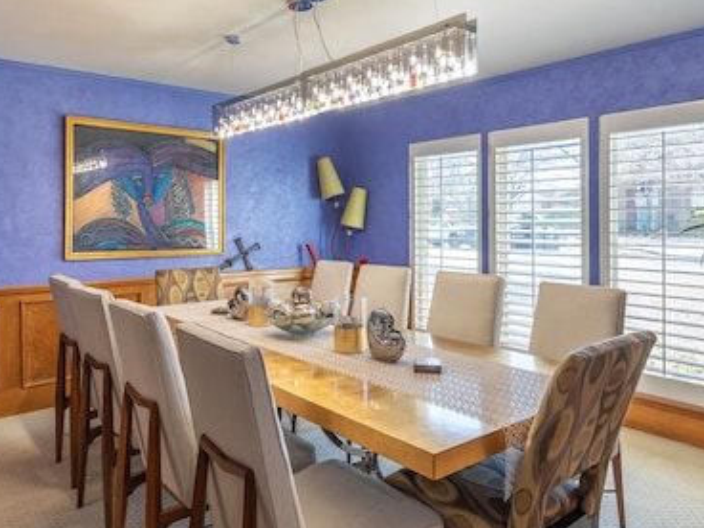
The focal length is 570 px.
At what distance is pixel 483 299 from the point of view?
286cm

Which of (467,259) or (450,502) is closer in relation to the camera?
(450,502)

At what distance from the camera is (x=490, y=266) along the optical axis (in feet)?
13.8

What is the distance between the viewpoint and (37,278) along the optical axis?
3844 millimetres

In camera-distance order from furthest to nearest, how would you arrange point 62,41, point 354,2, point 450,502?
1. point 62,41
2. point 354,2
3. point 450,502

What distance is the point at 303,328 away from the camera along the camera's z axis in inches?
102

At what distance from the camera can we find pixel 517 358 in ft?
7.78

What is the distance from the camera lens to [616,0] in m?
2.71

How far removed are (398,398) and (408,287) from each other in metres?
1.43

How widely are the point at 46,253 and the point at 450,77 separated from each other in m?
3.11

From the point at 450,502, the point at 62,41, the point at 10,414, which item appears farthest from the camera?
the point at 10,414

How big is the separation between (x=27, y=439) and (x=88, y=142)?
1.97 metres

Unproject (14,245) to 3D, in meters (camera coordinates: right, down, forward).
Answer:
(-2.24, -0.13, 3.73)

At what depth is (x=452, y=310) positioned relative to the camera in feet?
9.75

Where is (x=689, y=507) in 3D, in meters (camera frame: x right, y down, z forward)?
(1.53, 1.09, 2.71)

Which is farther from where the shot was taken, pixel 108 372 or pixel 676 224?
pixel 676 224

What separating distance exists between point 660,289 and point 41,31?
12.5 feet

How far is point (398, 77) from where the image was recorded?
2179mm

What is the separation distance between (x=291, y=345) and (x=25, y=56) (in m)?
2.69

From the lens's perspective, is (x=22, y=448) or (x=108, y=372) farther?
(x=22, y=448)

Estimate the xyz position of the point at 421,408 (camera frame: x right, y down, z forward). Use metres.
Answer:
(0.21, 0.42, 1.74)

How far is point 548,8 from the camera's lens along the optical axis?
9.20ft

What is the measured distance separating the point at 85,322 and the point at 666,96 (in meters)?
3.35
